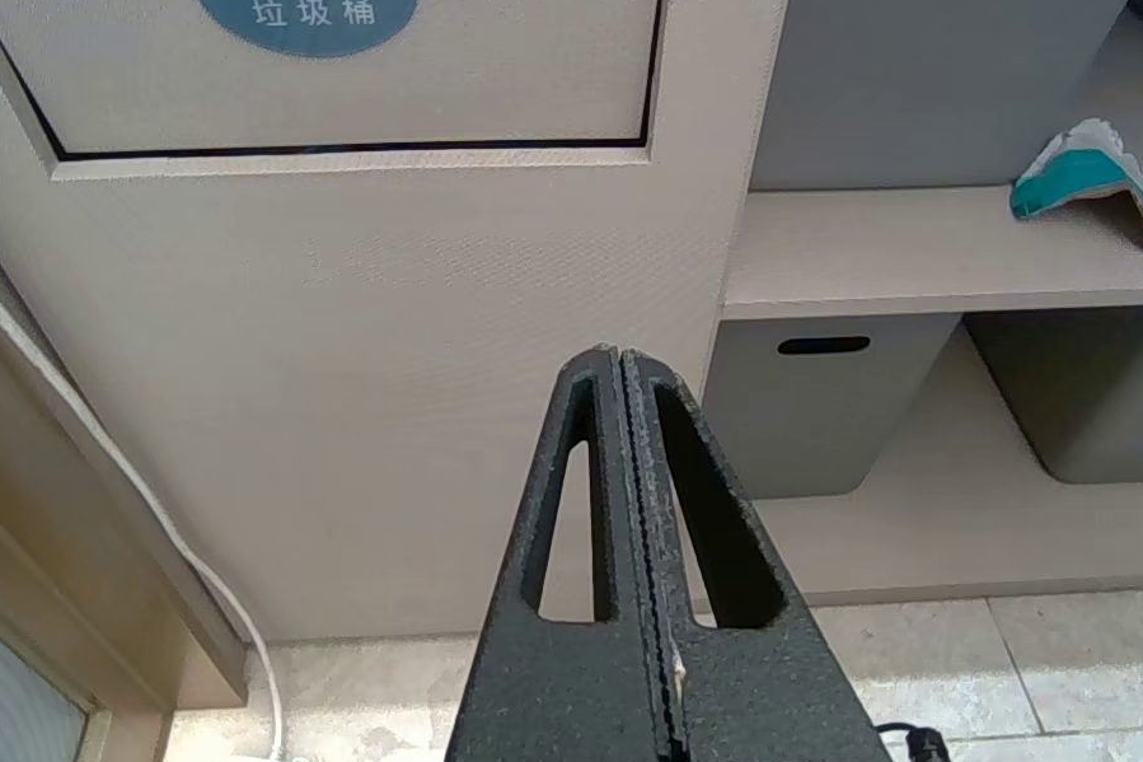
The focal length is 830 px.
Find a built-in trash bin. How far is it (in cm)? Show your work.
Pixel: (304, 45)
Opposite edges: (0, 49), (655, 49)
Size in pixels = 655 − 0 = 655 px
True size ≈ 28.2 cm
Depth = focal length × true size ÷ size in pixels = 830 × 28.2 ÷ 655 = 35.7 cm
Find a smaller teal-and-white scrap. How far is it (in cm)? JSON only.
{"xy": [1083, 180], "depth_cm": 57.3}
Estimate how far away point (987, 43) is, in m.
0.511
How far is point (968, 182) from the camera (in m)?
0.603
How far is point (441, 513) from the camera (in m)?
0.637
